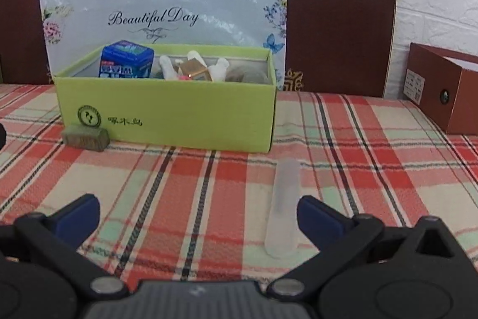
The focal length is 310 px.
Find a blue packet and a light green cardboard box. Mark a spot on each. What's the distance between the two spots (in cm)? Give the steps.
Blue packet: pixel (124, 59), depth ≈ 35.6 cm
Light green cardboard box: pixel (154, 111), depth ≈ 35.5 cm
Gap across the image ≈ 7.3 cm
Depth gap = 35.6 - 35.5 = 0.1 cm
Total distance = √(gap across the image² + depth gap²) = √(7.3² + 0.1²) = 7.3 cm
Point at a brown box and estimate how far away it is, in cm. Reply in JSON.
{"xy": [451, 77], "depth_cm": 34.8}
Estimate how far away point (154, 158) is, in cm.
35.2
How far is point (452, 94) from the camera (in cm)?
34.8
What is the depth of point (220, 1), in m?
0.499
